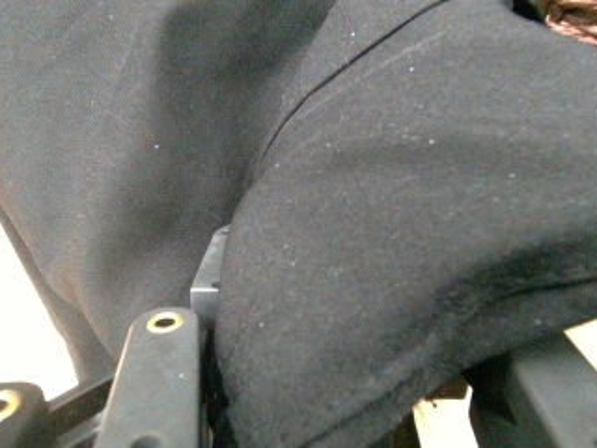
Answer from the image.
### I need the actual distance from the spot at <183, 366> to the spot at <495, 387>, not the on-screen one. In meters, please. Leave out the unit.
0.048

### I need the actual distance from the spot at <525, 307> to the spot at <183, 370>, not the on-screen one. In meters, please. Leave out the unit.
0.050

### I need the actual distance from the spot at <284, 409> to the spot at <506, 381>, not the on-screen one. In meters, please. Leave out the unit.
0.034

